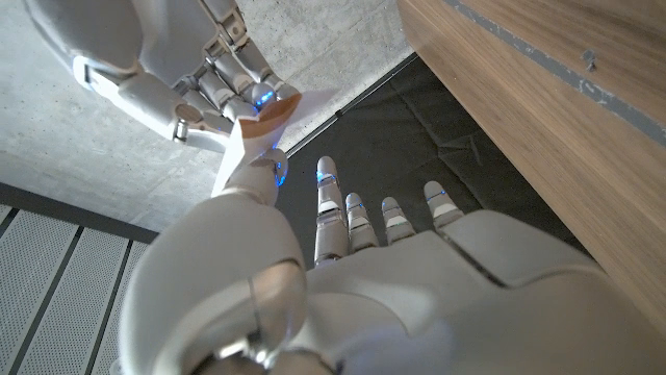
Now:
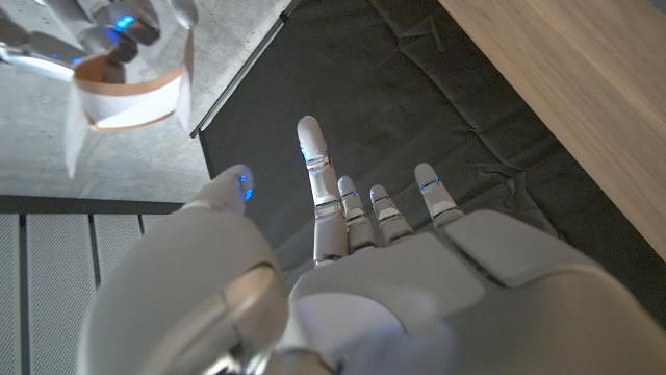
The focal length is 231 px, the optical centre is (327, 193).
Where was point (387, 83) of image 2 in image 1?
[423, 184]
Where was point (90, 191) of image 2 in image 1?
[140, 219]
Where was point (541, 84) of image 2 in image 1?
[589, 220]
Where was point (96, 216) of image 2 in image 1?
[135, 242]
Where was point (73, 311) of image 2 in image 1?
[76, 332]
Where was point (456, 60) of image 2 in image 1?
[494, 177]
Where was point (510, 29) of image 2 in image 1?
[549, 161]
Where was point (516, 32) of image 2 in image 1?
[556, 166]
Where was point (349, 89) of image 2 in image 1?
[385, 181]
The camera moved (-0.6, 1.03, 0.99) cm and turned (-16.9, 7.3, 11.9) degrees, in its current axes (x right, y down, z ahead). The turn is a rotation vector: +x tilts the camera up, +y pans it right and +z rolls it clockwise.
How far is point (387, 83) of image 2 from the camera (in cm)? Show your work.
Match in image 1: (423, 184)
Lens distortion: small, but non-square pixels can throw off triangulation
Estimated depth ≈ 59.8 cm
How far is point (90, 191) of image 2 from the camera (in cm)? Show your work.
Match in image 1: (140, 219)
Lens distortion: small
Without the rotation = (140, 219) rotated by (16.9, -7.3, -11.9) degrees = (93, 195)
Shift in y = 195 - 191 = 4 px, too small to triangulate
Estimated depth ≈ 105.8 cm
